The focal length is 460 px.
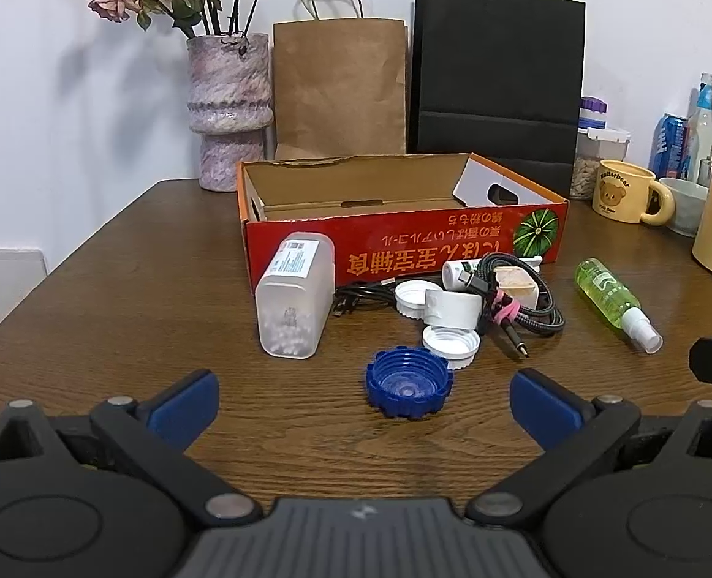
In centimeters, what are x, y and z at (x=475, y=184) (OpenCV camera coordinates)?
(16.6, -14.4, 60.9)

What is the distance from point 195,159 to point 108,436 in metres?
0.767

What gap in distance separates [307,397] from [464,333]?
0.122 metres

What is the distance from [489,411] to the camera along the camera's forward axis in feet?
0.910

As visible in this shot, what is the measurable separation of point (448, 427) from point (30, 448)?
0.235 metres

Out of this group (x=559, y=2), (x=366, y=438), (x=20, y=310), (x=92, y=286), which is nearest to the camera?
(x=366, y=438)

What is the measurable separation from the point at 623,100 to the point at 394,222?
631 millimetres

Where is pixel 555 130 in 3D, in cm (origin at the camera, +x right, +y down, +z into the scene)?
(30.5, -23.9, 62.2)

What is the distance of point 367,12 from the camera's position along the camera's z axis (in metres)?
0.643

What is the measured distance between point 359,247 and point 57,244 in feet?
2.580

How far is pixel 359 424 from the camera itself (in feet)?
0.884

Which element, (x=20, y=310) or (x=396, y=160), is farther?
(x=396, y=160)

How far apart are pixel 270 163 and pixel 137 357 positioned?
0.333m

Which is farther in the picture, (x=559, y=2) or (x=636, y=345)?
(x=559, y=2)

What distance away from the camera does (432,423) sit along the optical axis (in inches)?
10.63

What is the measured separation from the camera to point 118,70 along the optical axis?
675mm

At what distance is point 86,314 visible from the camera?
36.3cm

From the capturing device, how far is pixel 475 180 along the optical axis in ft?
2.004

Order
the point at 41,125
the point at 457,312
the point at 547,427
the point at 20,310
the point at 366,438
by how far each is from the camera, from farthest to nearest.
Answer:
1. the point at 41,125
2. the point at 20,310
3. the point at 457,312
4. the point at 366,438
5. the point at 547,427

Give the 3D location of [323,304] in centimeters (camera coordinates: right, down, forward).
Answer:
(-2.4, 1.1, 34.1)

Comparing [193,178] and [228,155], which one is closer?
[228,155]

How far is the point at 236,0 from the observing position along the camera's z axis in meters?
0.516

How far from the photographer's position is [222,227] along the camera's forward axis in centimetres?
54.9
